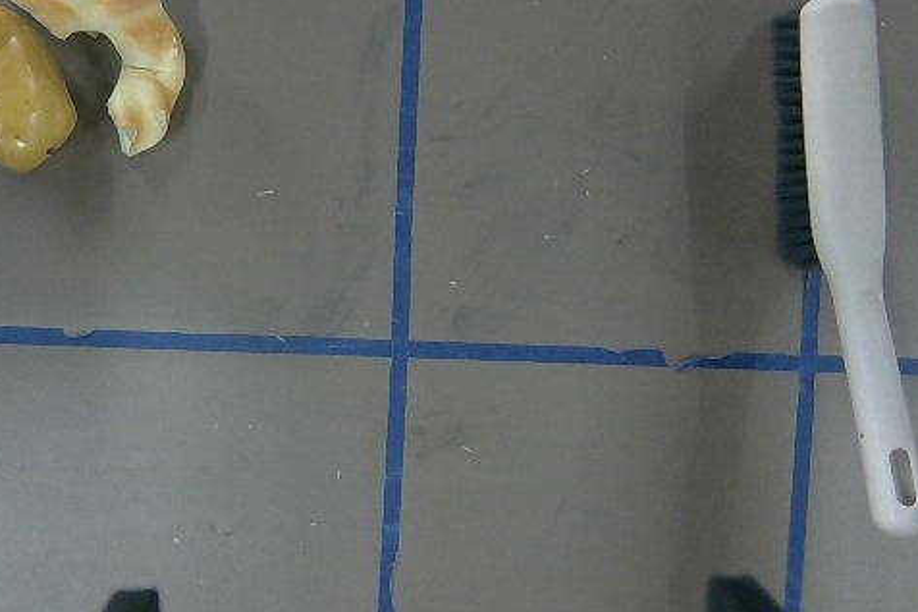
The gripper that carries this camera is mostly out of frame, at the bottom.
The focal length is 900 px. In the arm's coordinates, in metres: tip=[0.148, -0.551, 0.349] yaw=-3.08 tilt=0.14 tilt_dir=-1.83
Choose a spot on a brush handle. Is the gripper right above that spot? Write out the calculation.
Brush handle: at (843, 132)
Where the gripper would land: (361, 401)
Gap right in the image ≈ 0.248 m
Gap up in the image ≈ 0.139 m
Image right, in the arm's axes = (cos(yaw), sin(yaw)) = (cos(-3.08), sin(-3.08)) = (-0.998, -0.062)
Image up, in the arm's axes = (-sin(yaw), cos(yaw)) = (0.062, -0.998)
Move = gap right · image right + gap up · image up = 0.248 · (-0.998, -0.062) + 0.139 · (0.062, -0.998) = (-0.239, -0.154) m
Goal = tip + move = (0.148, -0.551) + (-0.239, -0.154) = (-0.091, -0.705) m
Length of the move = √((-0.239)² + (-0.154)²) = 0.284 m
Lined up (within 0.02 m)? 0.284 ≥ 0.02, so no
